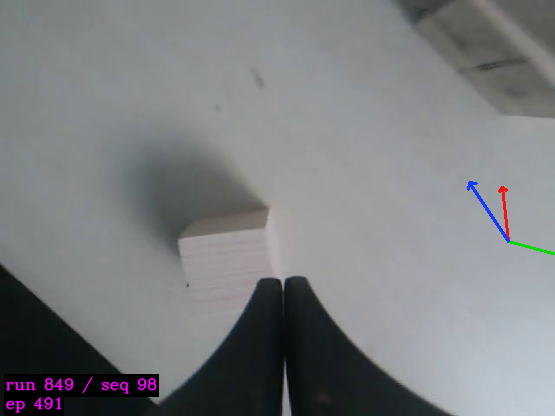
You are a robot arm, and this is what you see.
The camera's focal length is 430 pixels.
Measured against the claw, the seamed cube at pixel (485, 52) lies right.
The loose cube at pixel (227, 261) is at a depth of 9.3 inches.
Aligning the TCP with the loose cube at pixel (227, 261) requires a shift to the left.
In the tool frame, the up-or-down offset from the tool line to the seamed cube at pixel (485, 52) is 2.5 inches up.
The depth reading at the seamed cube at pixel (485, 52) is 8.3 inches.
